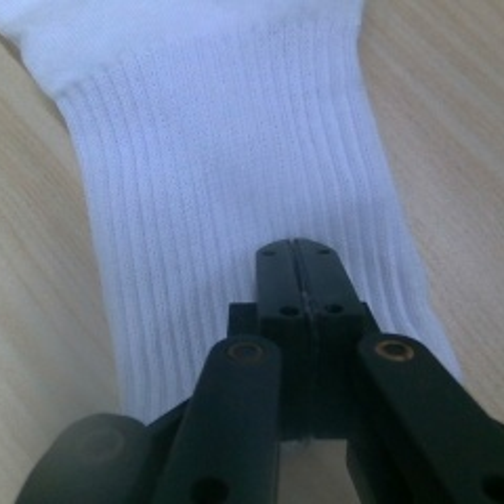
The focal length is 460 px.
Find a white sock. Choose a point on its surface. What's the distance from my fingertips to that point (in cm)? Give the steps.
Where the fingertips would meet: at (287, 278), depth ~ 11.2 cm
White sock: at (206, 91), depth ~ 10.9 cm
Forward = object depth - fingertip depth = 10.9 - 11.2 = -0.3 cm
Right of the fingertips ~ -1.9 cm
Down from the fingertips ~ -4.5 cm
Distance = sqrt(forward**2 + right**2 + down**2) = sqrt((-0.3)**2 + (-1.9)**2 + (-4.5)**2) = 4.9 cm
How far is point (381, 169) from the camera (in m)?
0.110
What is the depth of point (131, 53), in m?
0.109
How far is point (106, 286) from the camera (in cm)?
11.6
